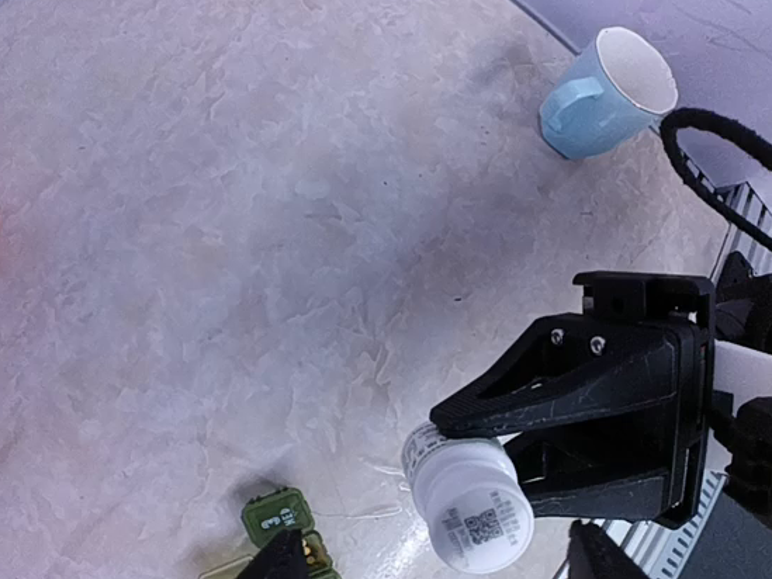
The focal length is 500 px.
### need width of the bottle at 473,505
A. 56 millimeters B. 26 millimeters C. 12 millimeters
B

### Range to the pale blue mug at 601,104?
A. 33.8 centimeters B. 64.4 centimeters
A

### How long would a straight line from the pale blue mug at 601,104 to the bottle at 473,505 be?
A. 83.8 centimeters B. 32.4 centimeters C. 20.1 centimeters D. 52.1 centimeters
B

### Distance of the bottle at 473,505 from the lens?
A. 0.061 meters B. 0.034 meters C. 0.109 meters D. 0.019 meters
C

